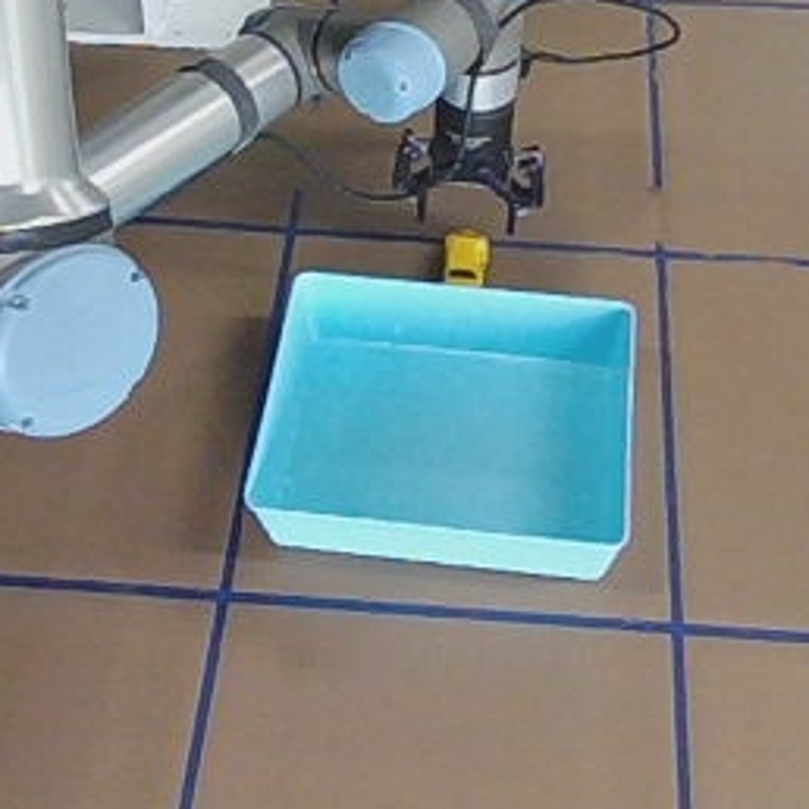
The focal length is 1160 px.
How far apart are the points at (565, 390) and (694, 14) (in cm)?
57.5
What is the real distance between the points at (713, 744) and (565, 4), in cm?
89.0
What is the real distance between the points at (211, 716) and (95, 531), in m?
0.205
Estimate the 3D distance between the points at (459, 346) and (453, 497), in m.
0.163
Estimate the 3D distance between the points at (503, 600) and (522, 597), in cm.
1.7
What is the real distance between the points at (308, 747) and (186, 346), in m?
0.410
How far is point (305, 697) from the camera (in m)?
0.976
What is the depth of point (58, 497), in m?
1.078
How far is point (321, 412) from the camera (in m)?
1.122
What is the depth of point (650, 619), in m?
1.010
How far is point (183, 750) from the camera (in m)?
0.948
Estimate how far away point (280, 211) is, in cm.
126.9
